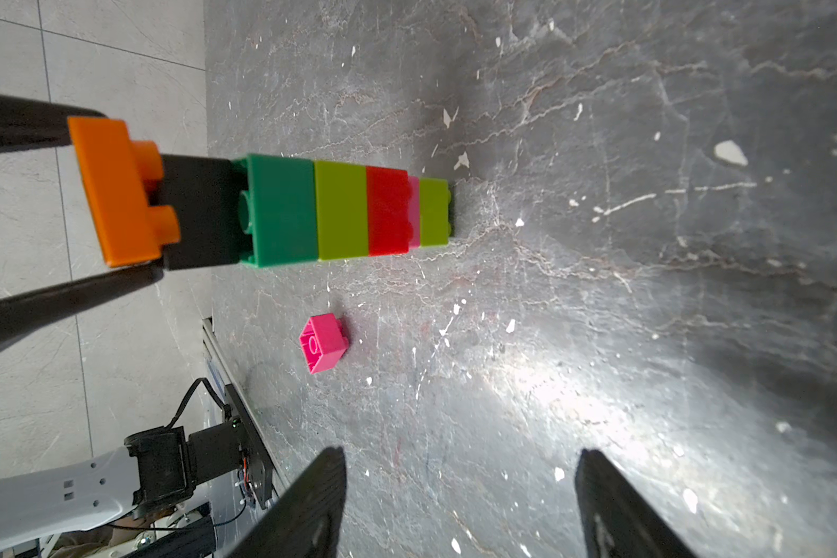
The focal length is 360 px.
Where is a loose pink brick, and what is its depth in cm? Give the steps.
Position in the image: (323, 340)
Opposite edges: (316, 316), (333, 368)
Span in pixels = √((333 − 316)² + (368 − 316)²) = 55 px
True span ≈ 4.0 cm
Depth = focal length × true span / span in pixels = 360 × 4.0 / 55 = 26.2 cm
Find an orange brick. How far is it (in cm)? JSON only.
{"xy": [113, 188], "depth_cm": 8.8}
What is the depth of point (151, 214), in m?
0.093
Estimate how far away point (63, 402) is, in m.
0.601
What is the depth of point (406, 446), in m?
0.236
